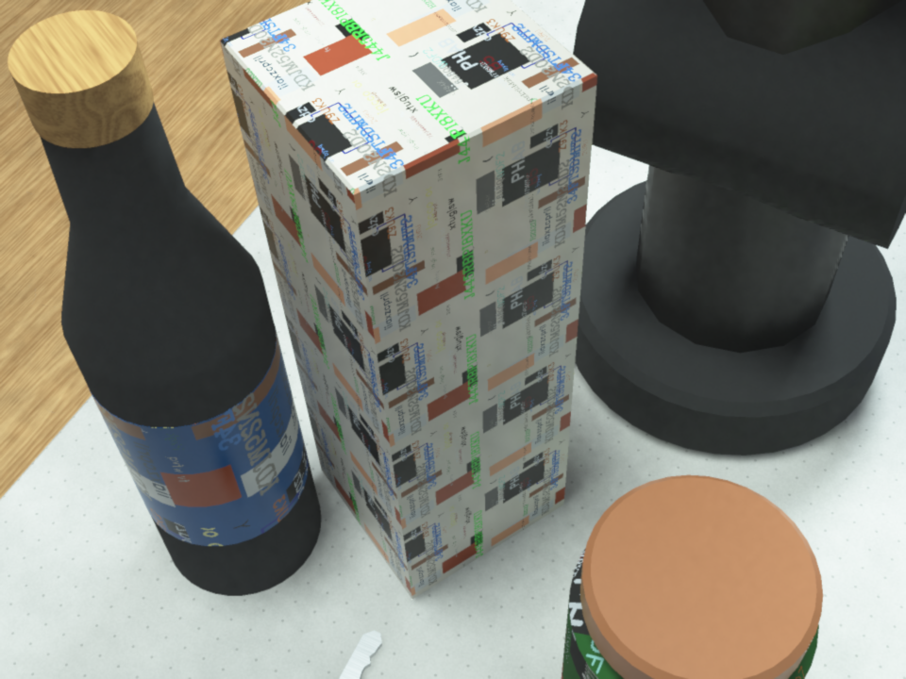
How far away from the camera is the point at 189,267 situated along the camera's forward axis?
1.061 feet

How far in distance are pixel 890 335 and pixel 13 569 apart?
35.1 cm

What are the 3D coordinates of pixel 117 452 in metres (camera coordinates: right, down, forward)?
(-0.137, 0.046, 0.486)

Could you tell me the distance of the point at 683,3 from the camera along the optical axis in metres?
0.356

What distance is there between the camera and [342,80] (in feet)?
0.966

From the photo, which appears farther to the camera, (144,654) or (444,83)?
(144,654)

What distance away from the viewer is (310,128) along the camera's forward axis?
0.933 ft

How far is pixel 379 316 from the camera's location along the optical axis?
309 mm

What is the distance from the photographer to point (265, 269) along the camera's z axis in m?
0.543

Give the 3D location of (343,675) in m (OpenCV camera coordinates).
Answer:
(-0.039, 0.119, 0.422)

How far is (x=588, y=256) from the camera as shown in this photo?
1.623ft

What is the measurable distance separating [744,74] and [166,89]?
1.388m

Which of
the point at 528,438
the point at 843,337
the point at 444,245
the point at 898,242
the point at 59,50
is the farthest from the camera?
the point at 898,242

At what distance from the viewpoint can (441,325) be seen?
0.329 meters

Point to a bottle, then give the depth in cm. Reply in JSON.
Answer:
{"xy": [167, 318], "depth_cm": 32.6}

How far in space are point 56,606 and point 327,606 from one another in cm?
10.2

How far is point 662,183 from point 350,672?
20.6 centimetres

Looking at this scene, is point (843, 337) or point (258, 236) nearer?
point (843, 337)
